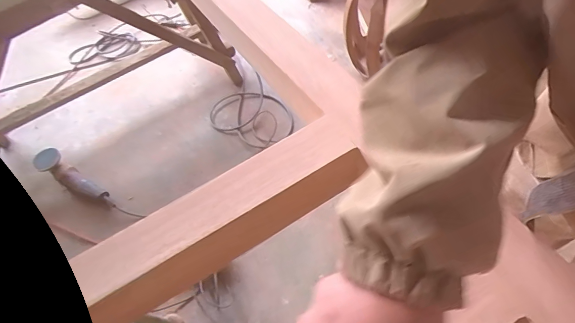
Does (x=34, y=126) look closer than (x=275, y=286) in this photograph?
No

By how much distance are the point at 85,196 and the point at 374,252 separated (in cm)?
125.5

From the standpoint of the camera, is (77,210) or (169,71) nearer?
(77,210)

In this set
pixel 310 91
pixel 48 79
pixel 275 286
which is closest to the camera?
pixel 310 91

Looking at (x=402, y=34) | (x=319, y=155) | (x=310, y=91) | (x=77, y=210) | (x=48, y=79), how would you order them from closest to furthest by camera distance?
(x=402, y=34), (x=319, y=155), (x=310, y=91), (x=77, y=210), (x=48, y=79)

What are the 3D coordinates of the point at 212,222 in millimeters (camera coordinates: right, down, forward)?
(-90, 74, 456)

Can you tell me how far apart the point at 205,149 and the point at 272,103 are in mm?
311

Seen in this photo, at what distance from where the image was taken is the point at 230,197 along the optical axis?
1.564 feet

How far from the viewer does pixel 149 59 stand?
1423 millimetres

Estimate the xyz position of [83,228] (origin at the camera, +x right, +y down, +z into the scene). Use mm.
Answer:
(-626, 207, 1158)

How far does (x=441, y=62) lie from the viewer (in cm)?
21.7

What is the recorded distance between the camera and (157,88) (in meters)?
1.601

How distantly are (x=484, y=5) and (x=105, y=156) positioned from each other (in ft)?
4.503

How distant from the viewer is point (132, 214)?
118.1 cm

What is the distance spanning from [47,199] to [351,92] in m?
1.160

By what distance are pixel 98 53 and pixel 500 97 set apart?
1.853 m

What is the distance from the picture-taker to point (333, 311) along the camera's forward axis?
0.240m

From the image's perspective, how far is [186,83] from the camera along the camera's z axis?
1.654 meters

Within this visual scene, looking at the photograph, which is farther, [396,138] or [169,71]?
[169,71]

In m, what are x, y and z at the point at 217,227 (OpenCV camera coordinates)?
(-0.084, 0.080, 0.453)

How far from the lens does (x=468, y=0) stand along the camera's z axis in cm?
20.4

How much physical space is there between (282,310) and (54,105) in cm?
102.8

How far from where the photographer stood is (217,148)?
133.1cm
